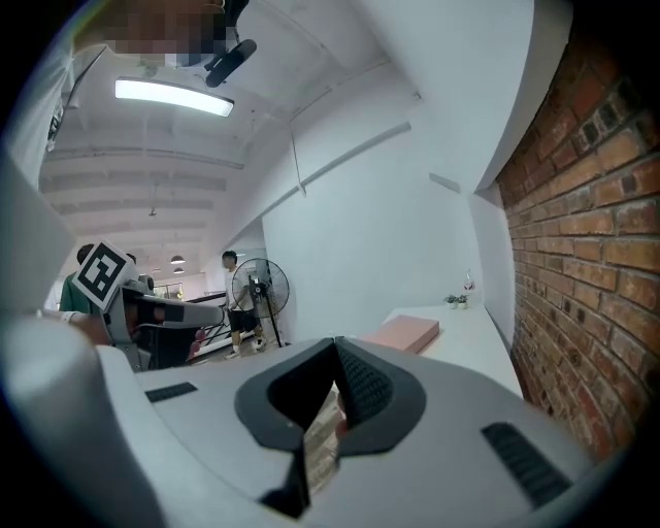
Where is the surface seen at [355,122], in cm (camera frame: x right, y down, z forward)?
(21.7, -130.0, 116.0)

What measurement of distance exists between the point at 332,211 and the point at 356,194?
0.953ft

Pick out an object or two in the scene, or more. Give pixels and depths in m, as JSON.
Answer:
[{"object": "folder", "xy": [402, 334], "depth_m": 0.599}]

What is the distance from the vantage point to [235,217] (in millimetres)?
2881

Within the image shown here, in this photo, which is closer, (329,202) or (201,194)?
(329,202)

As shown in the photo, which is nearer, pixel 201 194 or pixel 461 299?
pixel 461 299

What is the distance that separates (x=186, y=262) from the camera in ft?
13.48

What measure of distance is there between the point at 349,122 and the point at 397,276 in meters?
1.49

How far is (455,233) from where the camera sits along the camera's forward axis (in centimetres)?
87.8

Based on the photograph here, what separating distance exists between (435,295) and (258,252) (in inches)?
140.47

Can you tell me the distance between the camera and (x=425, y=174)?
944mm

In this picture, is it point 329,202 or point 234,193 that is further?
point 234,193

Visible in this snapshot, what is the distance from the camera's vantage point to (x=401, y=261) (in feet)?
3.69

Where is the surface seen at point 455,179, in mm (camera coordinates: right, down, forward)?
(801, -534, 792)

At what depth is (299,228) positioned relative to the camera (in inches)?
70.30

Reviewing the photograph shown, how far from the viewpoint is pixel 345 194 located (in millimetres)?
1366

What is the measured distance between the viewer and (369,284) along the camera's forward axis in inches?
51.60

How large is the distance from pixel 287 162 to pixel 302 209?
714 millimetres
